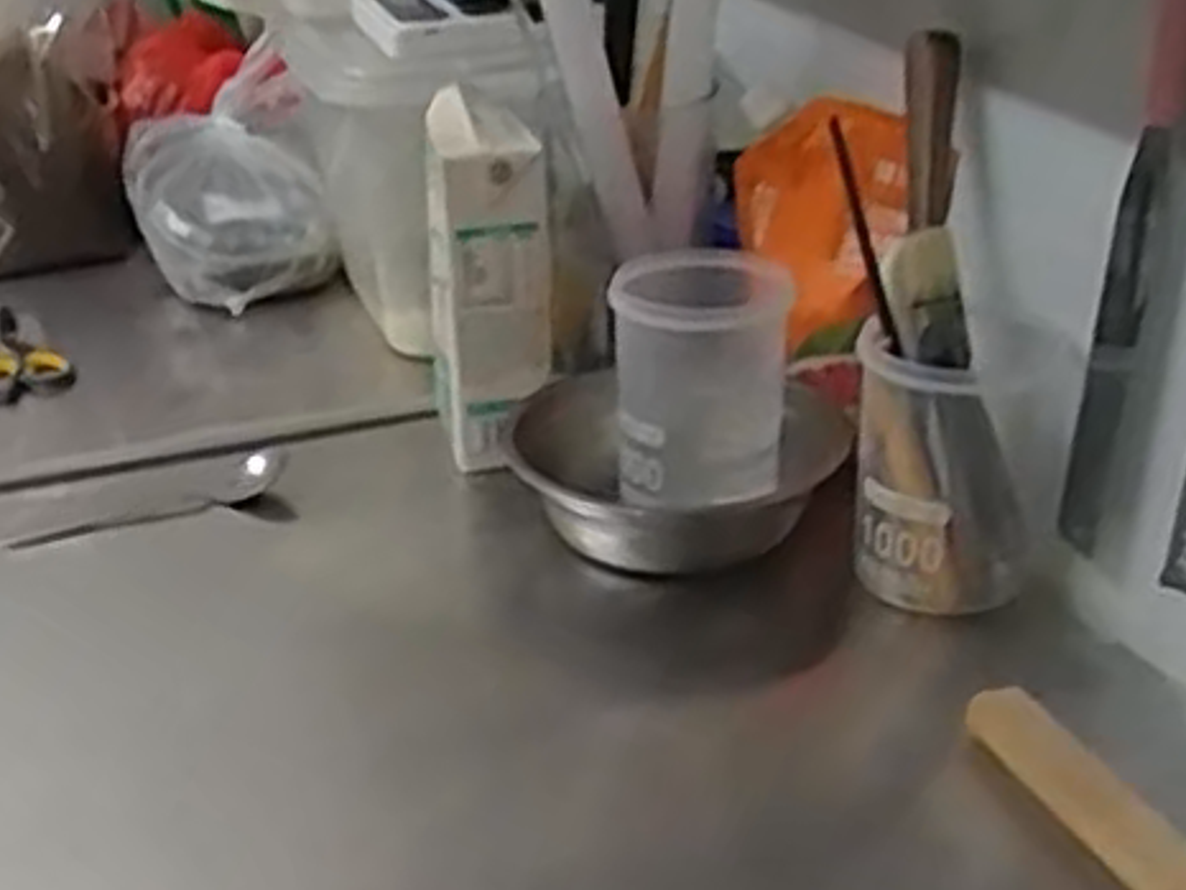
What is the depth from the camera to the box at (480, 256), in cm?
87.9
